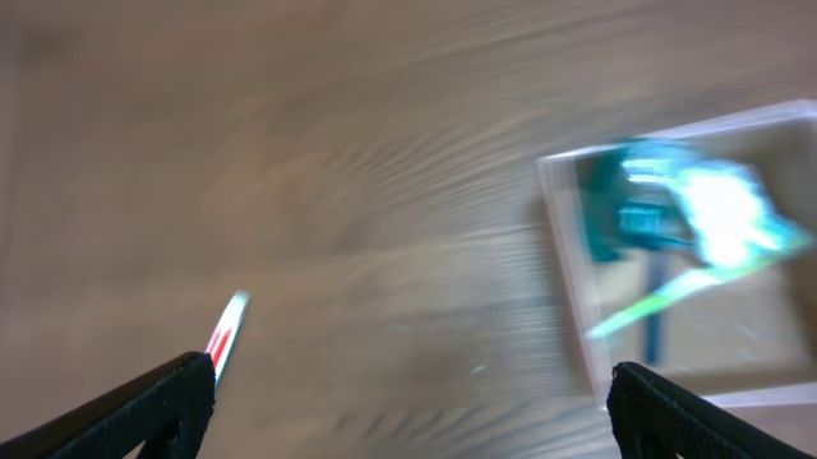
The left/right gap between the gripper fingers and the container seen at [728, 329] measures 27.5 cm right.
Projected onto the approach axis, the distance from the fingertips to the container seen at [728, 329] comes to 21.1 cm.
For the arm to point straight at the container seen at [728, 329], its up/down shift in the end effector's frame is 16.1 cm down.
